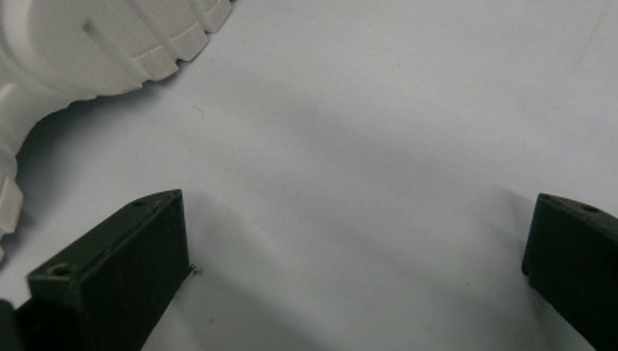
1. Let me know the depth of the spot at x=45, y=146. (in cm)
13.9 cm
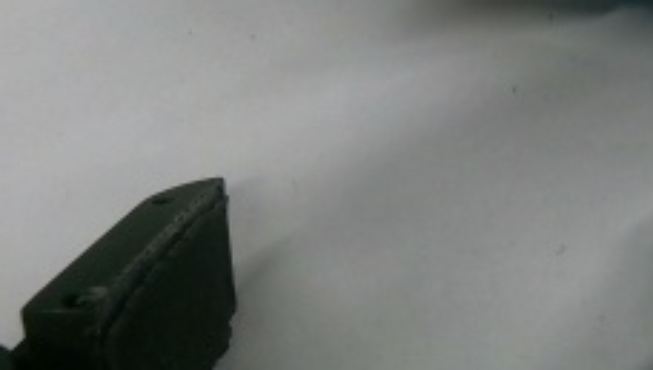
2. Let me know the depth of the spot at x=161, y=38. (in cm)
13.9 cm
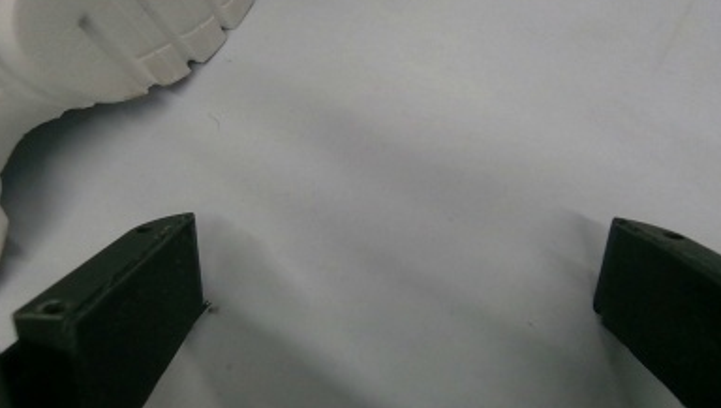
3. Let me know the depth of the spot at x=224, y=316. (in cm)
11.0 cm
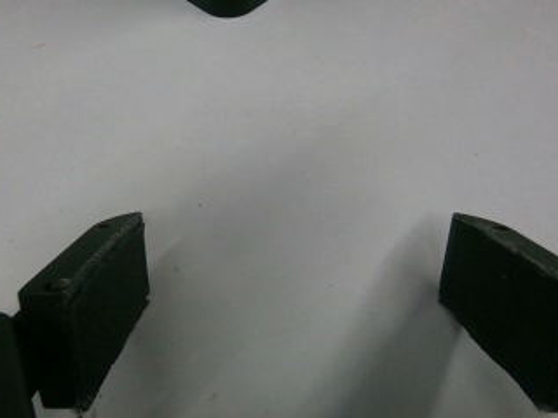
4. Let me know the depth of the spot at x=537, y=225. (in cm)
12.0 cm
